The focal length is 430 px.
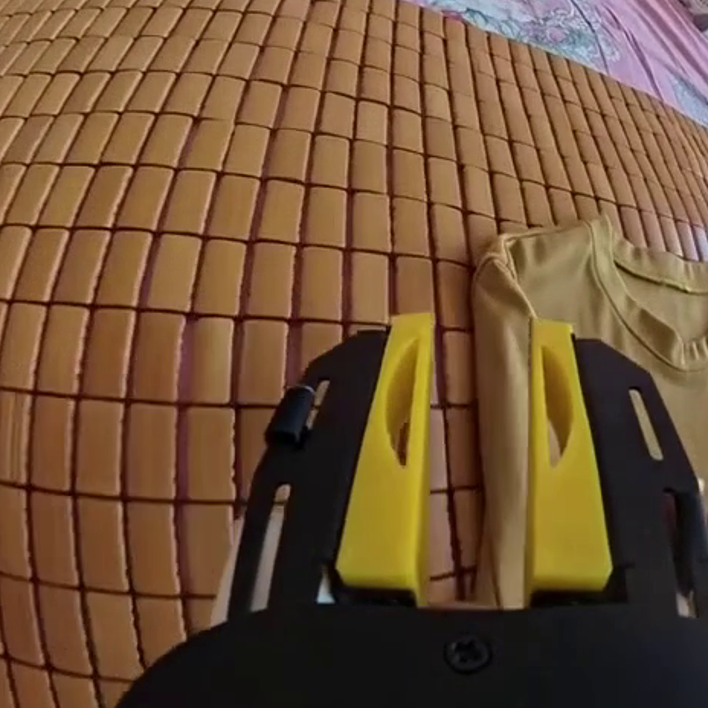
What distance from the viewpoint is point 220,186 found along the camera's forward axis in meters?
0.22

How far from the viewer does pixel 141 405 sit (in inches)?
7.18

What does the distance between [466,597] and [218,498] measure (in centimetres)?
11.9

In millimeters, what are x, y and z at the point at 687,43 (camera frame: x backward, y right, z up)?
(-470, 553, 561)

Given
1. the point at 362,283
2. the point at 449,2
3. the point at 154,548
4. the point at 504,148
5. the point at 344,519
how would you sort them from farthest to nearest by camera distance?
the point at 449,2 > the point at 504,148 > the point at 362,283 > the point at 154,548 > the point at 344,519

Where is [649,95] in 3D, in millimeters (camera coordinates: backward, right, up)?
(-359, 328, 307)

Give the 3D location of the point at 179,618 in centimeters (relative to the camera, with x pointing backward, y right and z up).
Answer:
(-15.9, -7.9, -10.8)

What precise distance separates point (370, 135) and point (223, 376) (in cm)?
16.9

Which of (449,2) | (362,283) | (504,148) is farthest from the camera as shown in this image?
(449,2)

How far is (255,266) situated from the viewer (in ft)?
0.69

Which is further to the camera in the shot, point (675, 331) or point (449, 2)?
point (449, 2)

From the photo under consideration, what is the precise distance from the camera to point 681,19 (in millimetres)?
510

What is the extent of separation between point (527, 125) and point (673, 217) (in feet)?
0.53

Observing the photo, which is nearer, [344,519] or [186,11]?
[344,519]

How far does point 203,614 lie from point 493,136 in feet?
1.09

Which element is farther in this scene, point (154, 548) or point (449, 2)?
point (449, 2)

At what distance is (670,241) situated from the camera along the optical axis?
0.29 m

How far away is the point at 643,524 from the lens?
5.9cm

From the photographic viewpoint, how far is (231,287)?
20.5 cm

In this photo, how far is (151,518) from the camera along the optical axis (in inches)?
6.69

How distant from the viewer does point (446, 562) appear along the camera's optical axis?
0.18m

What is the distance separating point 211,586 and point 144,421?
73 millimetres

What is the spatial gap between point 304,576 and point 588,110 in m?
0.43
